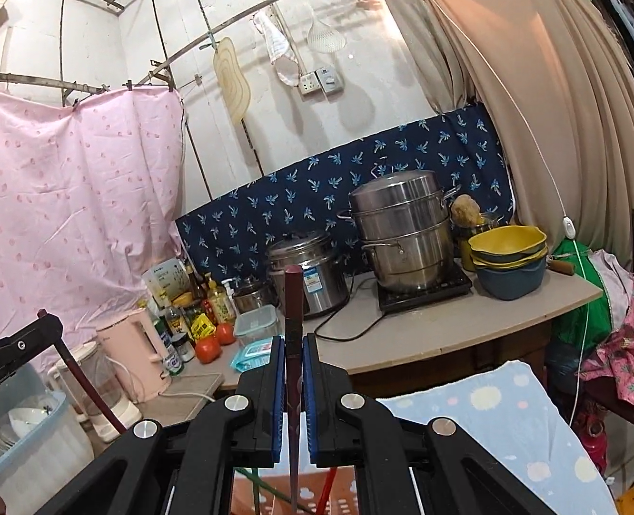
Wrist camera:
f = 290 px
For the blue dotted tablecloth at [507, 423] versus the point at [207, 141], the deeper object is the point at [207, 141].
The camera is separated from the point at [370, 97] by 1129 mm.
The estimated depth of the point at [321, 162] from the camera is 1115 mm.
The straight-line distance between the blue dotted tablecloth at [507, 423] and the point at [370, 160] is 975 mm.
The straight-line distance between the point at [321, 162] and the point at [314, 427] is 1128 mm.
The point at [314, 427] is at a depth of 66 mm.
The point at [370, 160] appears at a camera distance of 1083 mm.
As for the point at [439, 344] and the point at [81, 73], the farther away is the point at [81, 73].
